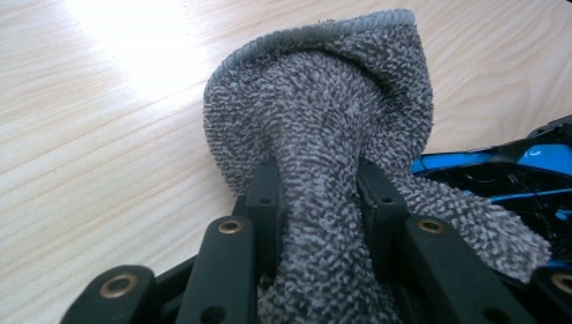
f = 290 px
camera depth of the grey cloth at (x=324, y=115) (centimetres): 8.7
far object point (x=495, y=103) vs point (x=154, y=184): point (x=495, y=103)
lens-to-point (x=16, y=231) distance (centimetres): 11.8
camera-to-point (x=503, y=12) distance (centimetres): 28.0
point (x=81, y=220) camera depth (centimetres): 12.3
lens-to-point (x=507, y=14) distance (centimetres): 28.0
